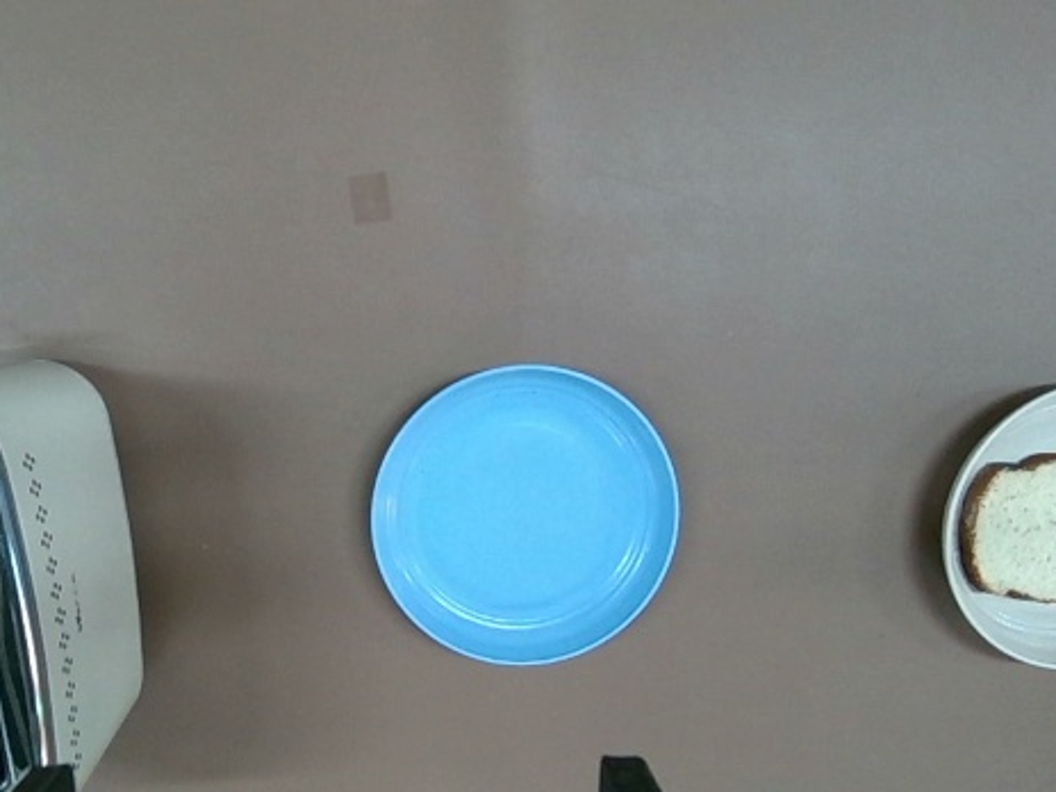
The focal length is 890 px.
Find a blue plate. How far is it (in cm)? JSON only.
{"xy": [526, 483], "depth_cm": 57.7}
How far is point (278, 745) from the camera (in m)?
0.611
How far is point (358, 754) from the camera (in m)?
0.614
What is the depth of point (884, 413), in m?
0.585
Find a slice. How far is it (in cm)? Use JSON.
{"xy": [1043, 515], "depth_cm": 58.0}
